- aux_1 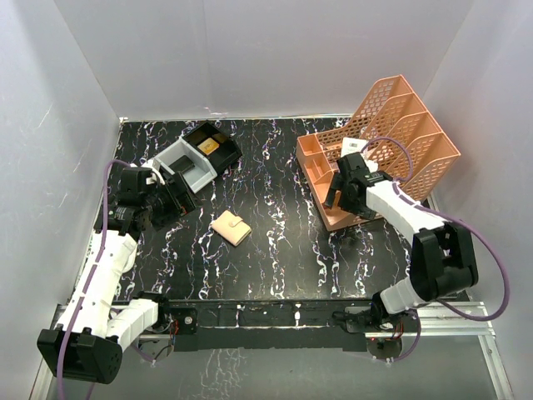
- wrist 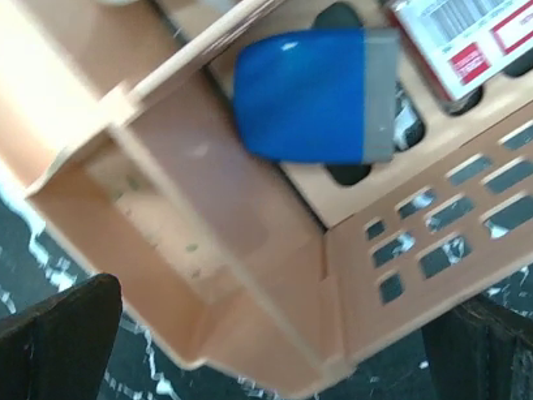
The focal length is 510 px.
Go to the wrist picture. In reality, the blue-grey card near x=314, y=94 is 5.4 centimeters wide.
